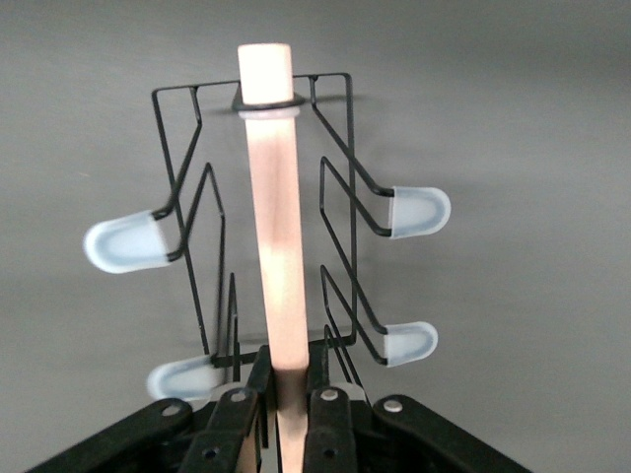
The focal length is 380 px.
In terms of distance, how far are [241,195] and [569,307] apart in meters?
0.358

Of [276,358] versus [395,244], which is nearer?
[276,358]

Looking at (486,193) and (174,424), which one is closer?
(174,424)

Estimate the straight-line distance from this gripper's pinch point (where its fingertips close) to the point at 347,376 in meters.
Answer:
0.227

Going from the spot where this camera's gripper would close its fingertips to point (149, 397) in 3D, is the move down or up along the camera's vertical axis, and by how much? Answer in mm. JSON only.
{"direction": "down", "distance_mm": 102}

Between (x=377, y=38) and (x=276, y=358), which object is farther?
(x=377, y=38)

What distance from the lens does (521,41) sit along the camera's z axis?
0.325 m

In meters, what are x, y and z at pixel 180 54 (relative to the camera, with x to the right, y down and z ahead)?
(-0.113, -0.153, 0.311)

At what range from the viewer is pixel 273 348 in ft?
0.451

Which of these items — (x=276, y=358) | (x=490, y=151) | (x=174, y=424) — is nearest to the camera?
(x=174, y=424)

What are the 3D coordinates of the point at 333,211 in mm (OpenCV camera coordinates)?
(14, -27, 356)

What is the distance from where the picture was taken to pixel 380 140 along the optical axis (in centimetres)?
34.1

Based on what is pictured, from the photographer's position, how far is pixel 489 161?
352mm

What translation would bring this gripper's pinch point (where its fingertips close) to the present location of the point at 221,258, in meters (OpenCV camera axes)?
(-0.080, -0.046, 0.193)

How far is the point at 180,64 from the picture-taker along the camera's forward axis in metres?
0.314

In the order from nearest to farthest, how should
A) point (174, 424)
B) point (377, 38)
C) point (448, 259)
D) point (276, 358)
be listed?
point (174, 424) < point (276, 358) < point (377, 38) < point (448, 259)

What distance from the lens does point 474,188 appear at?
35.8cm

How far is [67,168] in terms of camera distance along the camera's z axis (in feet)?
1.083

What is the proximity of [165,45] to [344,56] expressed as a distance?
0.483 ft

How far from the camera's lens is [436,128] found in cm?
34.1

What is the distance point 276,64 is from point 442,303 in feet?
1.102

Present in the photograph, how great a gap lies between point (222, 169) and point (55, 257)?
177mm

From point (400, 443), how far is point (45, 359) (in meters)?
0.409

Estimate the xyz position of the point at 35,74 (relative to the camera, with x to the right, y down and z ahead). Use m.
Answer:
(-0.231, -0.136, 0.309)

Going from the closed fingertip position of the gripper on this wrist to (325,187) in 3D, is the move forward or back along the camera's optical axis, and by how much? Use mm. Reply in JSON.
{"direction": "forward", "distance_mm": 185}

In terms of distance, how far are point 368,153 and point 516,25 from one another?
0.163 m

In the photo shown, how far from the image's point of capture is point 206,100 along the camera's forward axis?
1.058ft
